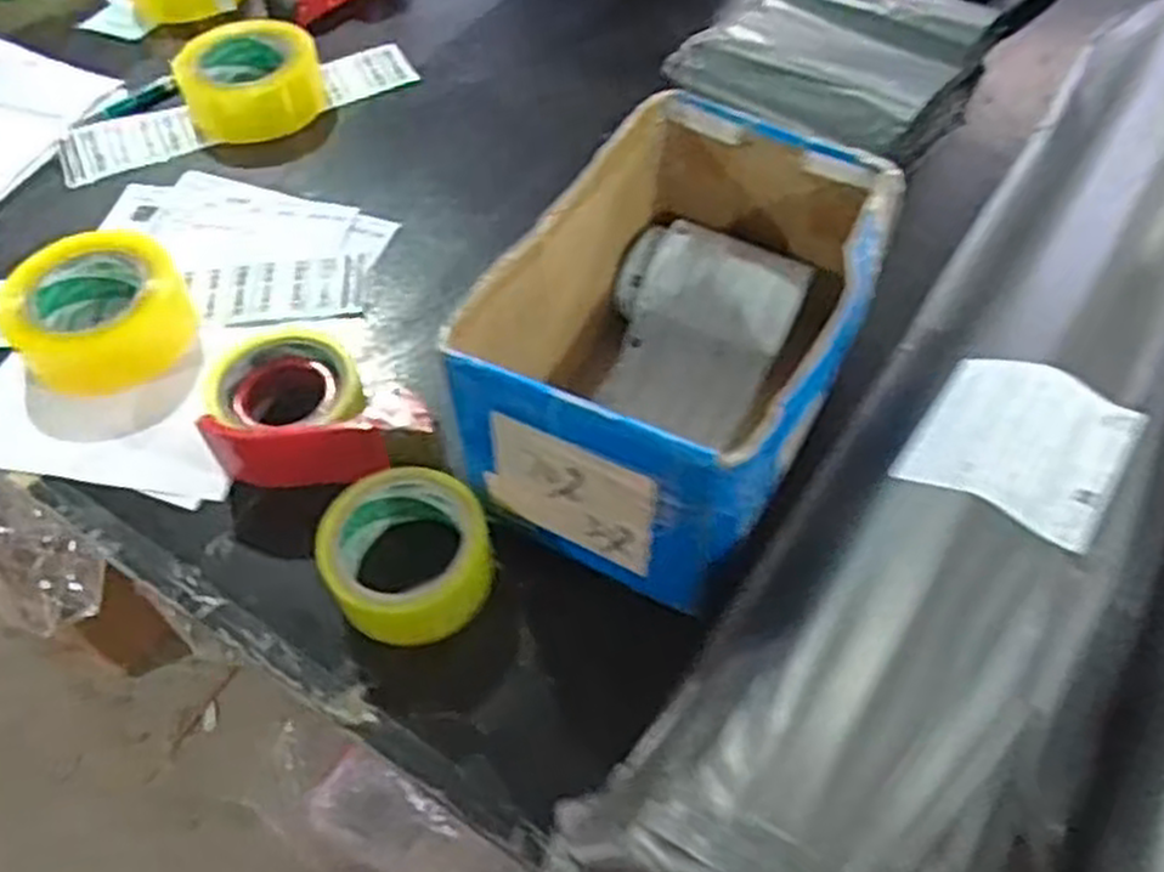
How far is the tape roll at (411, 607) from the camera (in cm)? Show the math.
Endpoints: (314, 556), (493, 556)
Physical size ≈ 10.9 cm
Apparent size = 493 - 314 = 179 px
Focal length ≈ 940 px
Depth = focal length · physical size / apparent size = 940 · 10.9 / 179 = 57.2 cm
